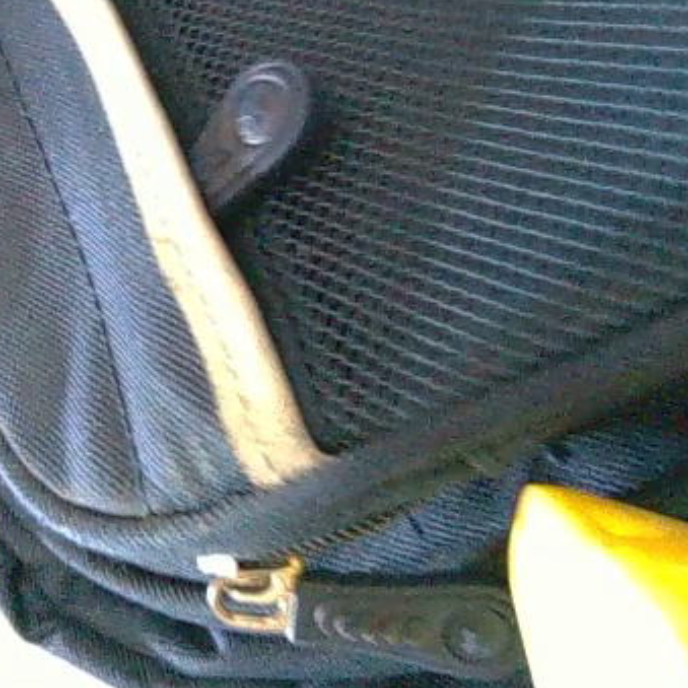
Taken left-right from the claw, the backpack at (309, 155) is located 0.8 centimeters right.
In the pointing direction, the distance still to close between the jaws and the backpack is 2.6 centimeters.
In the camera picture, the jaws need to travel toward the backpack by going up.
